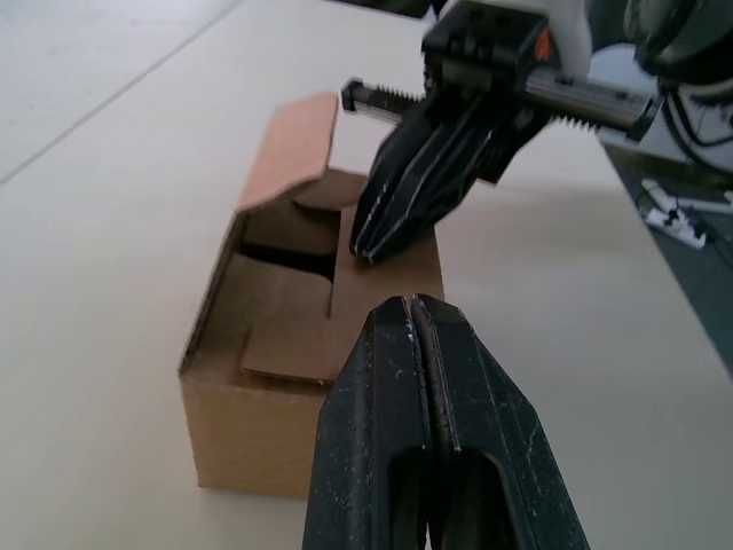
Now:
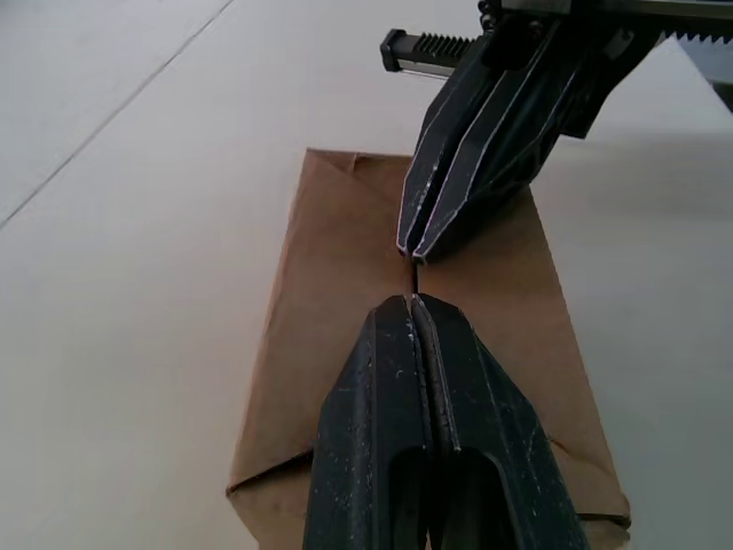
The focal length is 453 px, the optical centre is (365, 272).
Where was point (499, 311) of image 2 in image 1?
hidden
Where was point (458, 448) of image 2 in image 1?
on the gripper
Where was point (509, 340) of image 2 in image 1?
hidden
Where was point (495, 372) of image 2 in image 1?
on the gripper
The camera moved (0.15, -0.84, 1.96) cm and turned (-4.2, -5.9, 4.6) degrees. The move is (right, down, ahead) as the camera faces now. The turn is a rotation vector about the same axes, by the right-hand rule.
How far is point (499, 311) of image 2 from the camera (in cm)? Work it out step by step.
In image 1: hidden, so can't triangulate
Depth by eye ≈ 10.3 cm
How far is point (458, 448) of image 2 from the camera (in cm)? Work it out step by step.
In image 1: it moves with the camera, so can't triangulate
Depth by eye ≈ 5.7 cm
